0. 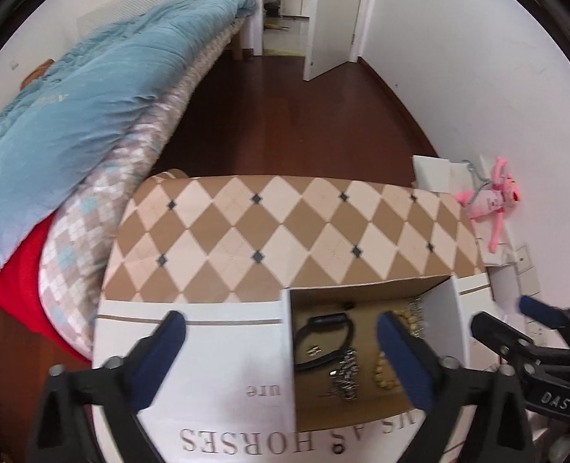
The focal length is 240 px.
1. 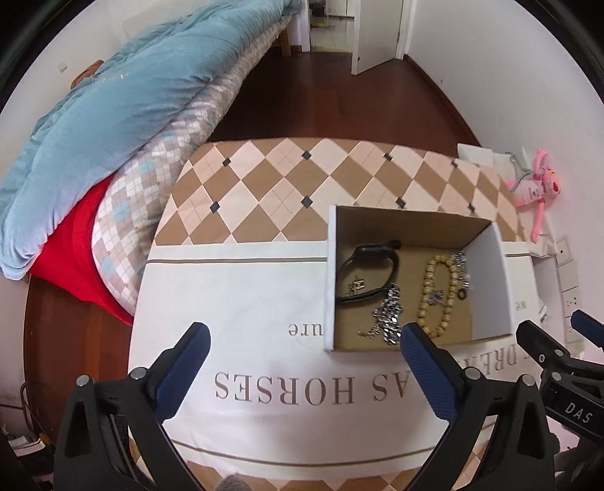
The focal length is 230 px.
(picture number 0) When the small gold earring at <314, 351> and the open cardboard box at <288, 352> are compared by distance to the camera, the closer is the open cardboard box.
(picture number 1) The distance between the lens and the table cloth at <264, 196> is 28.7 cm.
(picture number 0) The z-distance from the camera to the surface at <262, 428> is 17.8 cm.
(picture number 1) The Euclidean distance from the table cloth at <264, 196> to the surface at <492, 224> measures 27.3 cm.
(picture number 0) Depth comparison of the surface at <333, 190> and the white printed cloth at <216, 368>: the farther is the surface at <333, 190>.
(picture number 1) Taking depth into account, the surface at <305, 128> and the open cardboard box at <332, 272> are 102.8 cm apart.
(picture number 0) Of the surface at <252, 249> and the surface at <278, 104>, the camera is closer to the surface at <252, 249>.
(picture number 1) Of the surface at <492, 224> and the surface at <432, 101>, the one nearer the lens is the surface at <492, 224>.
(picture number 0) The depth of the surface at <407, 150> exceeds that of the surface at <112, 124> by 81.2 cm.
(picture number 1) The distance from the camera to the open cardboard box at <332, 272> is 17.1 cm.
